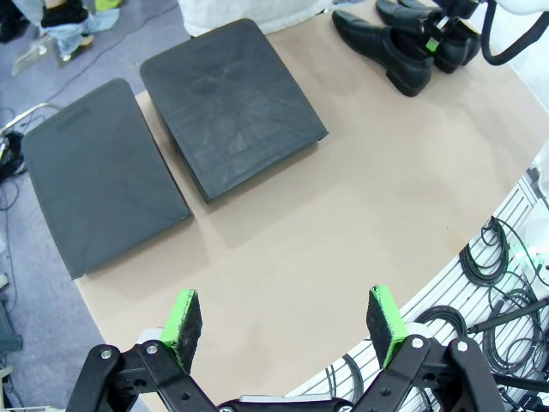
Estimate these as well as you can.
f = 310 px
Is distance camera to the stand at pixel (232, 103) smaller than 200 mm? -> No
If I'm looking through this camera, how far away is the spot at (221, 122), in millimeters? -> The camera is 446 mm from the spot at (221, 122).
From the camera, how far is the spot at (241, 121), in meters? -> Around 0.451 m.
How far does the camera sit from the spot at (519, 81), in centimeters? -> About 64.3 cm.
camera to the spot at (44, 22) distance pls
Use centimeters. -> It's 126.1 cm away.
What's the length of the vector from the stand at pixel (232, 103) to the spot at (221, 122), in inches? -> Approximately 1.4 in.
